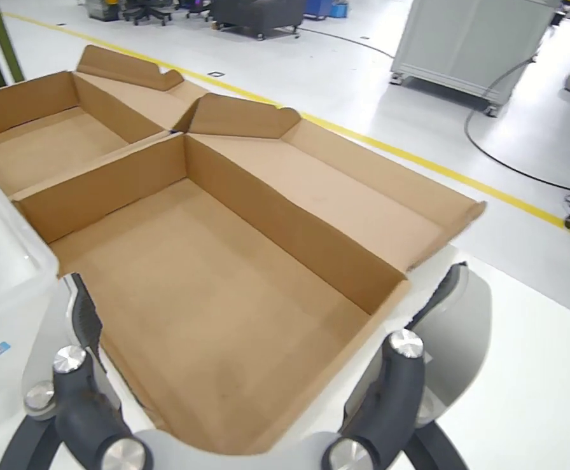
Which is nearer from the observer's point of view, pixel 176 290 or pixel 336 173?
pixel 176 290

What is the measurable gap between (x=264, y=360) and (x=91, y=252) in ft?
0.757

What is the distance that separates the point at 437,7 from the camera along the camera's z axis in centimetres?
231.9

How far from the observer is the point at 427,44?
245.7 cm

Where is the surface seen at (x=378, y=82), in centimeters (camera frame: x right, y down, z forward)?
(80.2, -133.8, 279.4)

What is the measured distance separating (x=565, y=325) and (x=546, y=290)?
3.769ft

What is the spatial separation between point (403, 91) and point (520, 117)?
2.963ft

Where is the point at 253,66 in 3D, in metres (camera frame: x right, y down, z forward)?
(-0.297, -1.517, 2.774)

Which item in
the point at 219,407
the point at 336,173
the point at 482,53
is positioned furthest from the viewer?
the point at 482,53

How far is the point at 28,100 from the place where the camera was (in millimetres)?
482

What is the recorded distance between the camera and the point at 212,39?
10.887 ft

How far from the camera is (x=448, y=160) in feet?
6.179

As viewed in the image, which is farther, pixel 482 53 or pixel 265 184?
pixel 482 53

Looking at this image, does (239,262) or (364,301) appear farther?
(239,262)

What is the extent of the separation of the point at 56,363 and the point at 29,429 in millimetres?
18

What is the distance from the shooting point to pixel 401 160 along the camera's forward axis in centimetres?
180.8

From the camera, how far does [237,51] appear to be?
3.097 m

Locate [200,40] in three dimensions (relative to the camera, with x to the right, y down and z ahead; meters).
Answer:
(-0.930, -2.114, 3.274)

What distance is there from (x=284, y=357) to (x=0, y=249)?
13.61 inches

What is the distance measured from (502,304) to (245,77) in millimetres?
2657

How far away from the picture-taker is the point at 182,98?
0.663m

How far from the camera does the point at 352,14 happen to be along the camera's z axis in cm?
510.6

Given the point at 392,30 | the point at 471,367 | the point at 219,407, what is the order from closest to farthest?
the point at 471,367 < the point at 219,407 < the point at 392,30
